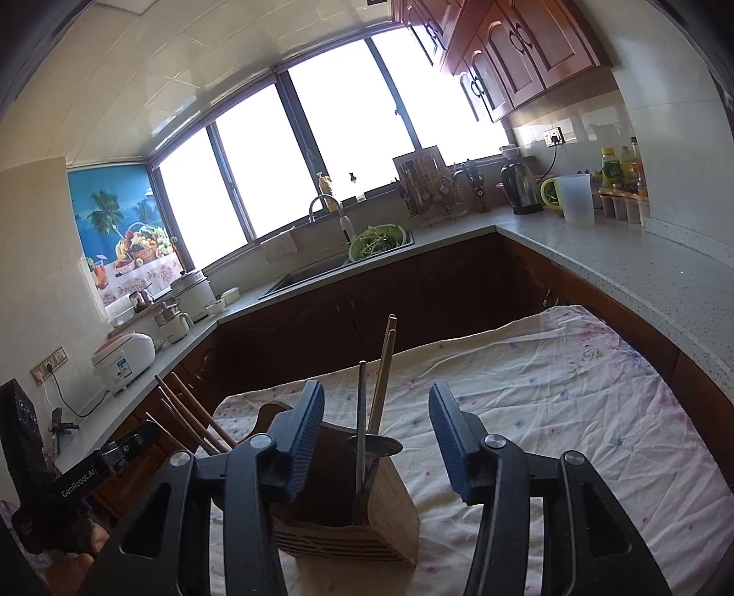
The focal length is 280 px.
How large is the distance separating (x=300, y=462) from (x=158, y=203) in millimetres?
2603

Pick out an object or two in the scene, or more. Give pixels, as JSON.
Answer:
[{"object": "metal utensil", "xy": [362, 412]}]

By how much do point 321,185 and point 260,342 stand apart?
0.968 meters

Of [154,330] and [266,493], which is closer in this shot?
[266,493]

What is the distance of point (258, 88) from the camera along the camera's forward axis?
1.396 metres

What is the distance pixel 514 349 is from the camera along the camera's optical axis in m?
0.408

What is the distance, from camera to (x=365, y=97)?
4.743 ft

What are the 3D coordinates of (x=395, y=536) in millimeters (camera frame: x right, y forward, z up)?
(17, 164, -167)

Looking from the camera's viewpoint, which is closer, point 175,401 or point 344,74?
point 175,401

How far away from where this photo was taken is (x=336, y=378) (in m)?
0.506

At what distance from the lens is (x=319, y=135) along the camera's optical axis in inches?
62.14

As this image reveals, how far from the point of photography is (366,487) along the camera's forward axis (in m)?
0.155

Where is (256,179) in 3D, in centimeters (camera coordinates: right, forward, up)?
(-83.2, 173.6, 96.6)

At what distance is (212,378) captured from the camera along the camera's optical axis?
1191mm

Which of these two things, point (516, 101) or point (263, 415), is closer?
point (263, 415)

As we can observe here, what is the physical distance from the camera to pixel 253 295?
1518 millimetres

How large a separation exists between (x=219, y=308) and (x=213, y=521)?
138.8cm

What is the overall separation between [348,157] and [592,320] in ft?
5.554
